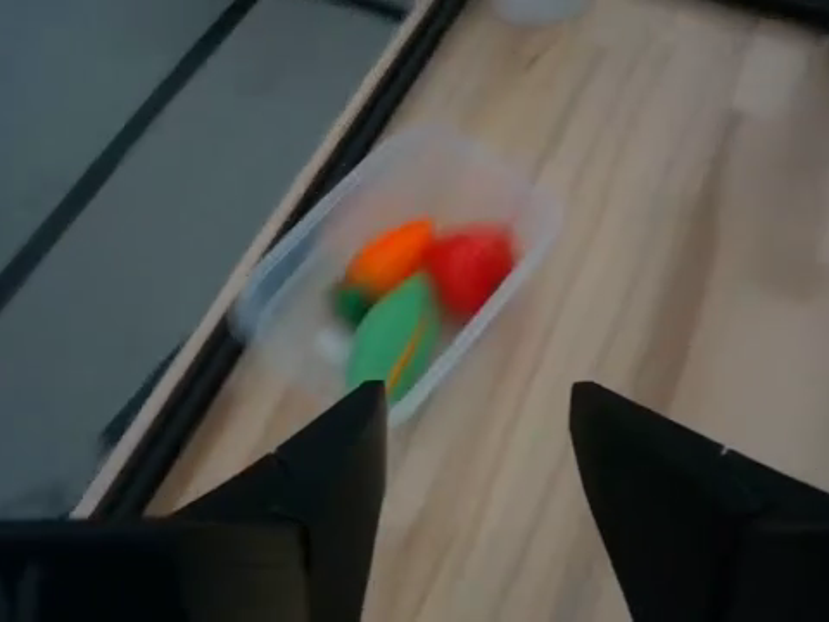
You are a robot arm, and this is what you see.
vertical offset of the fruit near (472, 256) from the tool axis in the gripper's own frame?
down by 29 mm
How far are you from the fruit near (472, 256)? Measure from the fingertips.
~247 mm
